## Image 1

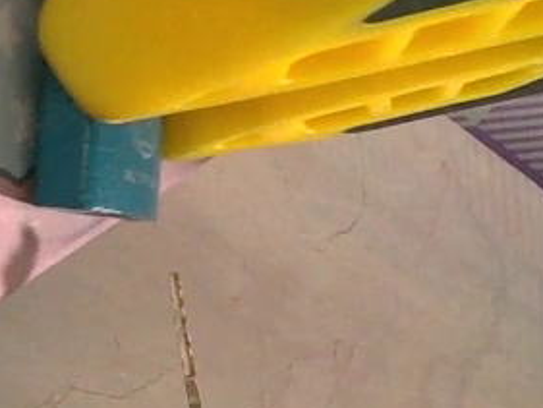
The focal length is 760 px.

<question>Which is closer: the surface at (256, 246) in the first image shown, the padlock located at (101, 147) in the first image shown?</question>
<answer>the padlock located at (101, 147) in the first image shown</answer>
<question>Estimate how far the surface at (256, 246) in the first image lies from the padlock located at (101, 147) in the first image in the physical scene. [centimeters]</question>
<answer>20.7 cm</answer>
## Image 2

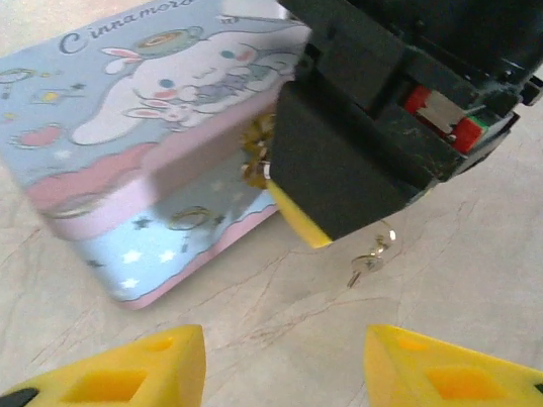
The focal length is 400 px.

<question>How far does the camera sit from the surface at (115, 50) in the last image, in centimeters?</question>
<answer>19.7 cm</answer>
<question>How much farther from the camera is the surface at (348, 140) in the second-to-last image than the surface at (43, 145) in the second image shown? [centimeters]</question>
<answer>26.2 cm</answer>
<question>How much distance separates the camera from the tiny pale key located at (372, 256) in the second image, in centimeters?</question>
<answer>21.8 cm</answer>
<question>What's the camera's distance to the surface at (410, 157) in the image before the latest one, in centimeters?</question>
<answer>45.1 cm</answer>
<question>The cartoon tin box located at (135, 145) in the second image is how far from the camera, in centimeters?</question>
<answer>15.1 cm</answer>
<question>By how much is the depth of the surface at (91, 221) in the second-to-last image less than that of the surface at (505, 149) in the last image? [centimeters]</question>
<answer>16.5 cm</answer>
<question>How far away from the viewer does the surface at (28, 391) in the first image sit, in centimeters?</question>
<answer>18.9 cm</answer>
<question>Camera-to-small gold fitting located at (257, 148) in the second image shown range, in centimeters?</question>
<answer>17.8 cm</answer>
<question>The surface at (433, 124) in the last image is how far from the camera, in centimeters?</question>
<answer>9.5 cm</answer>
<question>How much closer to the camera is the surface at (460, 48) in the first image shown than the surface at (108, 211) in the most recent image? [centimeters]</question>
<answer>5.2 cm</answer>
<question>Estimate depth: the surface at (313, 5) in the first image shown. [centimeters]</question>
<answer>7.0 cm</answer>
